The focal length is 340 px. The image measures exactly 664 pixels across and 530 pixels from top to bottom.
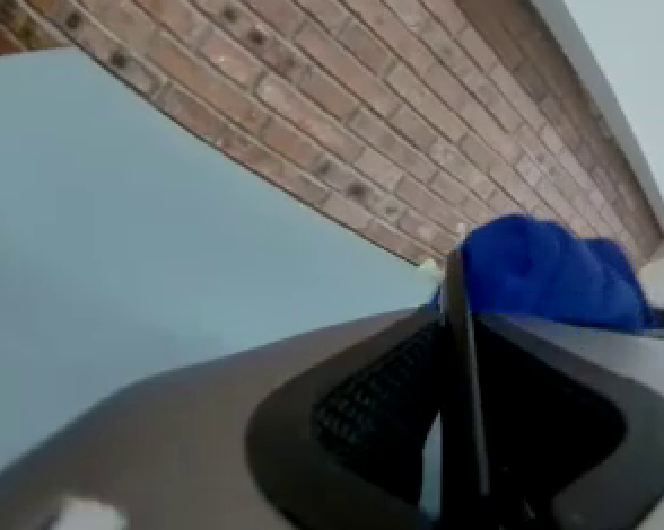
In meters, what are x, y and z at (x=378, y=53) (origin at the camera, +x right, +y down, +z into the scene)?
(0.068, -0.400, 0.569)

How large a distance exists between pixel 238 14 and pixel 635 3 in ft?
2.934

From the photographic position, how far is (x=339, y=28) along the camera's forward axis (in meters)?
0.532

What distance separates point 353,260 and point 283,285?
0.228 m

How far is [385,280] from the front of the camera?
2.261ft

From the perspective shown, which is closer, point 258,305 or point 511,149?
point 258,305

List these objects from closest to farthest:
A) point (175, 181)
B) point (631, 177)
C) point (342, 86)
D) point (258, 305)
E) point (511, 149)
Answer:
point (258, 305) < point (175, 181) < point (342, 86) < point (511, 149) < point (631, 177)

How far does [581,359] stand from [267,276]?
0.421 m

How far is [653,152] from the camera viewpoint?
0.694 meters

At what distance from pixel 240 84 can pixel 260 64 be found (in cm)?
5.1

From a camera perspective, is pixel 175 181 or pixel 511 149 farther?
pixel 511 149

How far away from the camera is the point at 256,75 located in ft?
1.854

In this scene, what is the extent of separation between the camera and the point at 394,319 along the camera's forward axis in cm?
11.0

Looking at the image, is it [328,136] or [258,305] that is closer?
[258,305]

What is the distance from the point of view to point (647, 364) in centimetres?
5.7

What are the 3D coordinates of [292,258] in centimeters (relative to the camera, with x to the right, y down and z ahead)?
(-5.9, -0.9, 54.0)

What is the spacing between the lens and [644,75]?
0.533 metres

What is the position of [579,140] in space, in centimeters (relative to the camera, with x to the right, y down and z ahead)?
(72.2, -33.5, 78.3)

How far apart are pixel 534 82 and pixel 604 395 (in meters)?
0.871

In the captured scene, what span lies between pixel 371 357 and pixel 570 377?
4.7cm

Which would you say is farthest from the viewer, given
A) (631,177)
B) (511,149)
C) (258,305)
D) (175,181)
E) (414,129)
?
(631,177)

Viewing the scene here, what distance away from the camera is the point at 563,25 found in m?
0.493

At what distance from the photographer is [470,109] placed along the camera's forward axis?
26.29 inches
